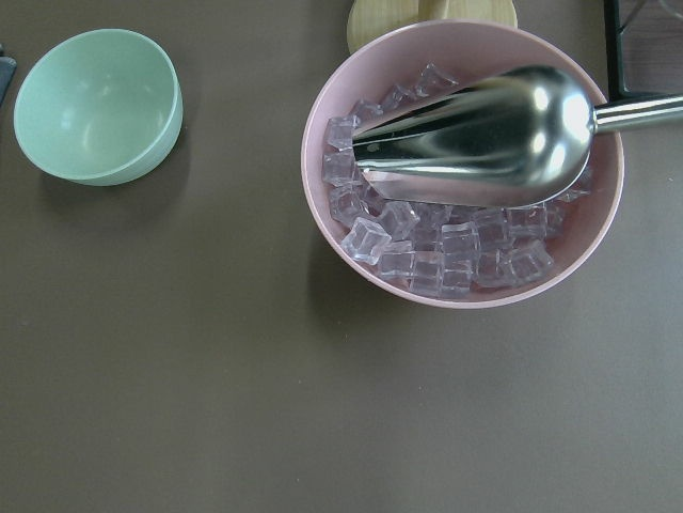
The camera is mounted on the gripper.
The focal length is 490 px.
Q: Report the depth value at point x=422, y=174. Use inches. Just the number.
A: 12.6
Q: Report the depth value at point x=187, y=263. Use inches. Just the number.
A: 15.9
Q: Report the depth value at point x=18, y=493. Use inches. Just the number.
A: 14.5
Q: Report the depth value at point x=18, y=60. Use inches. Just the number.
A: 18.6
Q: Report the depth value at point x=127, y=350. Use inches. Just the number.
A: 15.4
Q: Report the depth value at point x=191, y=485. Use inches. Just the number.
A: 14.2
